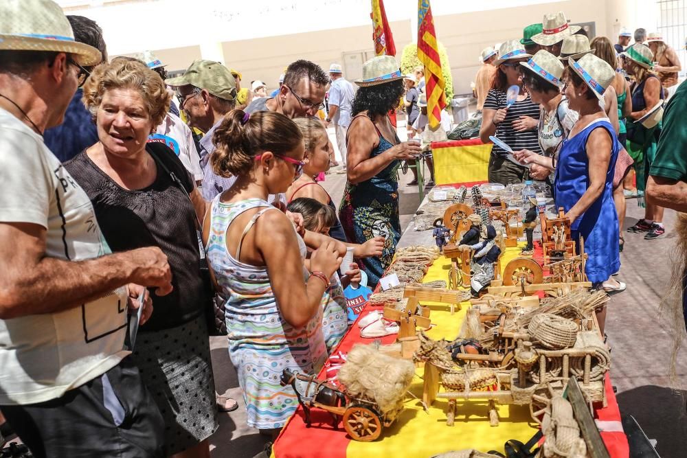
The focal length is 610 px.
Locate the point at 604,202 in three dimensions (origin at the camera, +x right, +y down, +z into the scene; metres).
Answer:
(1.44, -0.14, 3.35)

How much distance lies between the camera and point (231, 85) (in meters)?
4.04

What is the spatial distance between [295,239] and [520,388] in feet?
2.79

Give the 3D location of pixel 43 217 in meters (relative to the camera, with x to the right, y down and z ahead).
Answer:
(-0.68, -0.03, 1.38)

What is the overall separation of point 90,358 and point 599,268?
276cm

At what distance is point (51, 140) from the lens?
2393mm

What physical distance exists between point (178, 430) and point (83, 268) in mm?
1025

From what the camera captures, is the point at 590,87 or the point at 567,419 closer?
the point at 567,419

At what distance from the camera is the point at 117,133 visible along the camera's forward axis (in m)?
2.12

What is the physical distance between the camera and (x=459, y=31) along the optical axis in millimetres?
22359

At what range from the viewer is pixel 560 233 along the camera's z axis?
9.87 feet

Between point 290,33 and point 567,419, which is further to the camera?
point 290,33

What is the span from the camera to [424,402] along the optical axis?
6.04ft

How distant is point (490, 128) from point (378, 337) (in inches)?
139

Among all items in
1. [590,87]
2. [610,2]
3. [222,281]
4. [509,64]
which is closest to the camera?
[222,281]

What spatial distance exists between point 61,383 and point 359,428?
78cm

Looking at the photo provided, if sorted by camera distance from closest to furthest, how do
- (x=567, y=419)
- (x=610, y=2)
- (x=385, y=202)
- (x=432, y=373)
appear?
(x=567, y=419)
(x=432, y=373)
(x=385, y=202)
(x=610, y=2)

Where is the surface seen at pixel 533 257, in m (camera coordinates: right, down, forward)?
(1.00, 0.15, 3.19)

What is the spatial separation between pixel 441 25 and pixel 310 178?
20546 mm

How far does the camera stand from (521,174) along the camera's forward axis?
543cm

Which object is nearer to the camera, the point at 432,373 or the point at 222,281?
the point at 432,373

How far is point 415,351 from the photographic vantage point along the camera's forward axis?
1858 mm

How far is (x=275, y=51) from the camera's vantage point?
75.7 feet
